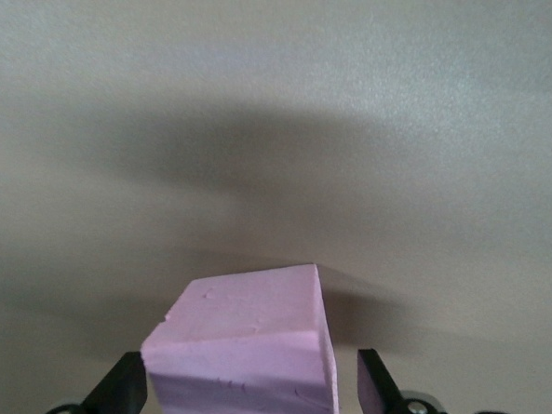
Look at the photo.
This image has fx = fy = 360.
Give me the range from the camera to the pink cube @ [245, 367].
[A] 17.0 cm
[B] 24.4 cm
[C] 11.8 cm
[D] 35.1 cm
C

